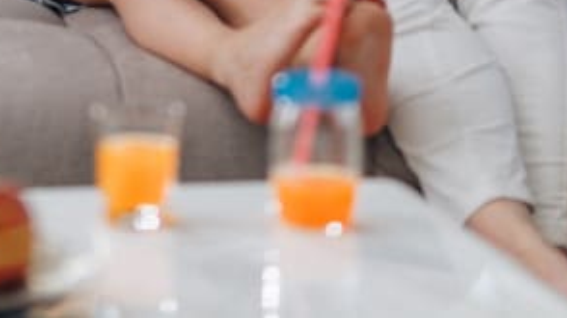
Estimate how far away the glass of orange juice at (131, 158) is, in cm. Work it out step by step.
Opposite edges: (136, 105), (137, 230)
True span ≈ 10.3 cm
Span in pixels = √((137 − 136)² + (230 − 105)²) = 125 px
Focal length ≈ 3170 px
Depth = focal length × true span ÷ span in pixels = 3170 × 10.3 ÷ 125 = 261.2 cm
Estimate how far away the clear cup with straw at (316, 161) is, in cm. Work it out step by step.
Opposite edges: (334, 69), (334, 233)
True span ≈ 13.6 cm
Span in pixels = 233 − 69 = 164 px
Depth = focal length × true span ÷ span in pixels = 3170 × 13.6 ÷ 164 = 262.9 cm
